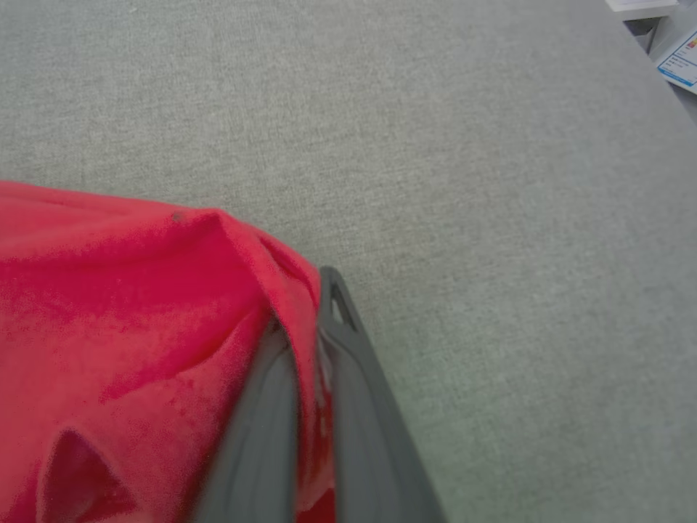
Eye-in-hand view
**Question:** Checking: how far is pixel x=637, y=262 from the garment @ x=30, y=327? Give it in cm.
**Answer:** 23.4 centimeters

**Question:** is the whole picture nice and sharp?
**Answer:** no, it's a bit soft and blurry up close

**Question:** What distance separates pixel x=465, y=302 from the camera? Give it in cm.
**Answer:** 14.9 centimeters

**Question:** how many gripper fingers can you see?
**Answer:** there are two gripper fingers.

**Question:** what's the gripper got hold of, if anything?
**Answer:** it's pinching the edge of a piece of red fabric.

